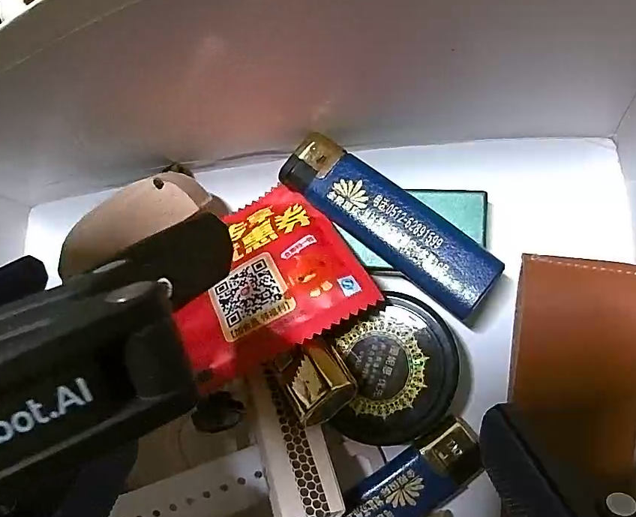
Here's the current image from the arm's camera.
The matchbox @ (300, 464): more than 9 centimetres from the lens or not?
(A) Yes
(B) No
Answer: A
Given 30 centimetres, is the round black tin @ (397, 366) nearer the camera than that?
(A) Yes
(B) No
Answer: A
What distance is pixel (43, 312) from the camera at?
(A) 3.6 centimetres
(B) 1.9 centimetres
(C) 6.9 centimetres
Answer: C
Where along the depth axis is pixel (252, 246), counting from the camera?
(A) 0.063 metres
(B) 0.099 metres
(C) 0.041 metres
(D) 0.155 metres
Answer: D
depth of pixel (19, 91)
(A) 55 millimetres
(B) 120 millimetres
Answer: B
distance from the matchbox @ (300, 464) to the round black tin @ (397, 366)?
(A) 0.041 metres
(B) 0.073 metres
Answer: A
